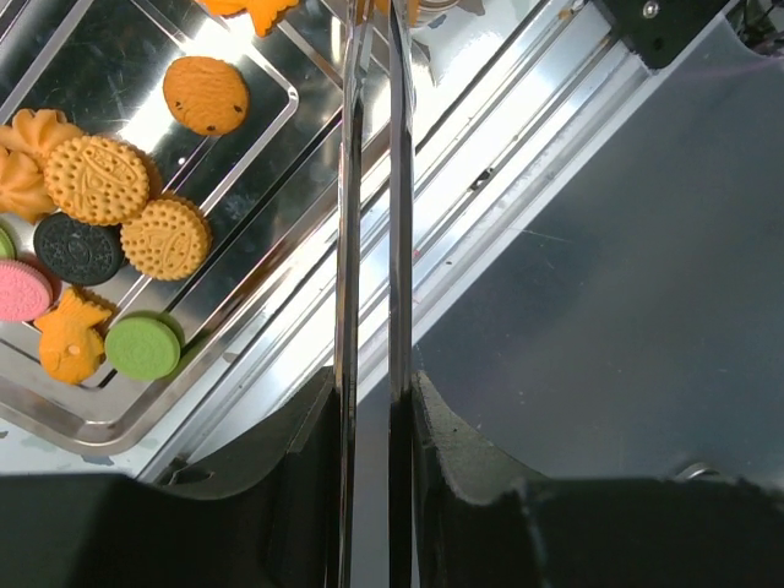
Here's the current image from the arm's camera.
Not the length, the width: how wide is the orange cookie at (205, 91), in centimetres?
4.4 centimetres
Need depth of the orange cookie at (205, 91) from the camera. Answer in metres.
0.259 metres
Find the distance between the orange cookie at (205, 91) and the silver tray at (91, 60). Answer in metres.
0.061 metres
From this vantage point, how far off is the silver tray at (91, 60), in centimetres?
25.3 centimetres
